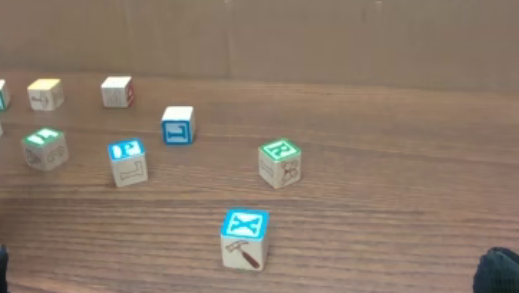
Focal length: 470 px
fingers to the blue X-faced cube at (179, 114) how far
(Unit: millimeters) Format: JSON -> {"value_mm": 406}
